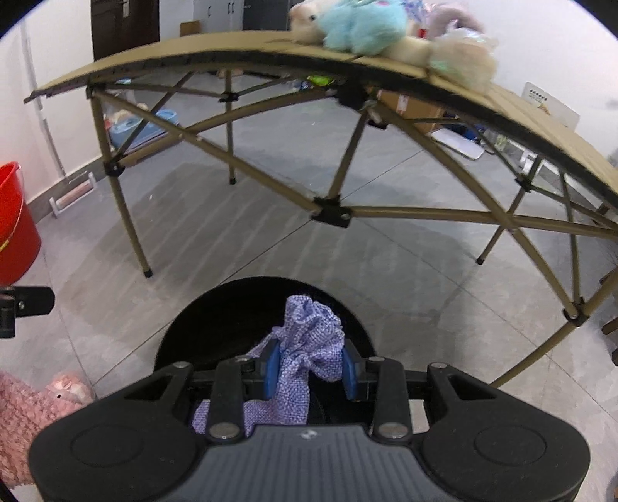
Input: Which has more distance from the camera: the black bin at pixel column 231, row 309 or the crumpled purple cloth at pixel column 309, row 347?
1. the crumpled purple cloth
2. the black bin
Output: 2. the black bin
Input: distance from camera to the grey tiled floor at pixel column 174, row 231?
1. 356 mm
2. 175 mm
3. 725 mm
4. 86 mm
Output: 3. 725 mm
Input: How far does the camera sit from pixel column 539, row 350?
1. 240 mm
2. 361 mm
Output: 2. 361 mm
